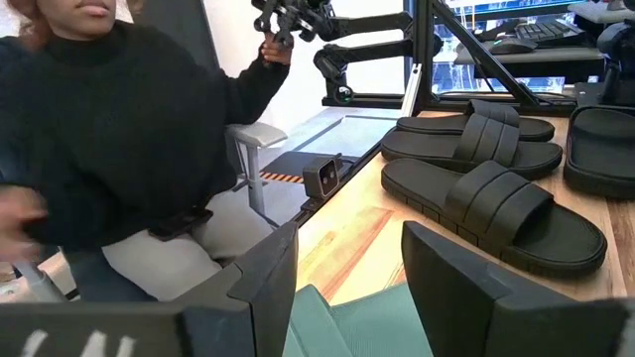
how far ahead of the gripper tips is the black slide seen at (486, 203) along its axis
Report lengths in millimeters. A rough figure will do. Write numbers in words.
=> one hundred eighty-seven millimetres
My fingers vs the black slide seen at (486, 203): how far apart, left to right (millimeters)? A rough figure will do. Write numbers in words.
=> right: one hundred forty-nine millimetres
